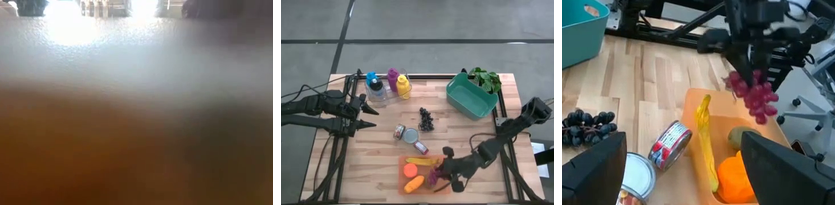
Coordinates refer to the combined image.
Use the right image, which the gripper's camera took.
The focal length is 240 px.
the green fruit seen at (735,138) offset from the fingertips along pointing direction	33.6 cm
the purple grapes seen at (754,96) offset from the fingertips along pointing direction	29.3 cm
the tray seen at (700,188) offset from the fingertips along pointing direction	22.7 cm
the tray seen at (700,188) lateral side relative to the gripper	right
